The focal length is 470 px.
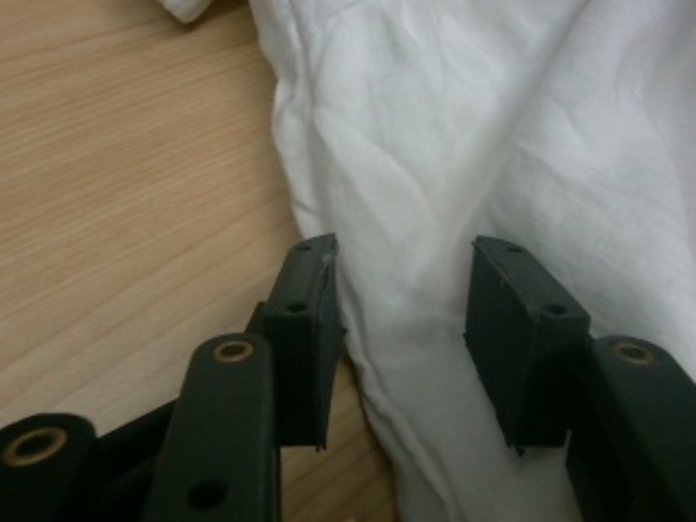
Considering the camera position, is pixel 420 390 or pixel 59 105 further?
pixel 59 105

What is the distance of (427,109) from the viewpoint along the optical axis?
126mm

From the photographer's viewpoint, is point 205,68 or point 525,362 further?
point 205,68

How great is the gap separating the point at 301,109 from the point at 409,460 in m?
0.087

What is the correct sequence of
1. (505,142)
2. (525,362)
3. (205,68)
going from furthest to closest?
(205,68), (505,142), (525,362)

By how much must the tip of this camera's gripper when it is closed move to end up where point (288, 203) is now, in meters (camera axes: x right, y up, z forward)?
(-0.030, 0.024, 0.023)

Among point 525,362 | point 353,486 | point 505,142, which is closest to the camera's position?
point 525,362

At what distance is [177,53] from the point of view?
0.158 metres

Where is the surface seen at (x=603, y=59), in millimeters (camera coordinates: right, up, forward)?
(81, 64, 147)

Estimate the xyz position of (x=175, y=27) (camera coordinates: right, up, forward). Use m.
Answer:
(-0.059, 0.081, 0.164)

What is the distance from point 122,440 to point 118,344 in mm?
58

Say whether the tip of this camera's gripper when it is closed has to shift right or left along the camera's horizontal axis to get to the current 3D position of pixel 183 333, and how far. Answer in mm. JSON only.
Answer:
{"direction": "left", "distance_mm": 53}

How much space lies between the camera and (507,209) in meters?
0.111

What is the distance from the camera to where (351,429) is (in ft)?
0.326

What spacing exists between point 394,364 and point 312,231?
0.119 ft

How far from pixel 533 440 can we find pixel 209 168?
11.0 centimetres

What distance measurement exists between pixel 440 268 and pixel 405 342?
0.70 inches

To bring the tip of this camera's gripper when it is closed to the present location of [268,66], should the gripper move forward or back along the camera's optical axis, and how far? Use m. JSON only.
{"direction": "forward", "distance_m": 0.046}

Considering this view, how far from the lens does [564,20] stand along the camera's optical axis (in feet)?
0.531

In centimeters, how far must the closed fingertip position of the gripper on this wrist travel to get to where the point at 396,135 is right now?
3.9

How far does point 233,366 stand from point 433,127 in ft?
0.278

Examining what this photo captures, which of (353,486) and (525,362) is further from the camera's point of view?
(353,486)

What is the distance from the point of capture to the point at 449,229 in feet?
0.352

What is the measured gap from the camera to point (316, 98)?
0.392 ft

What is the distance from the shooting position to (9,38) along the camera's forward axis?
15.7 cm

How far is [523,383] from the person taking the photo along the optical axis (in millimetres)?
74

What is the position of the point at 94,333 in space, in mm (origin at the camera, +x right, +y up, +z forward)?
(-60, -17, 114)
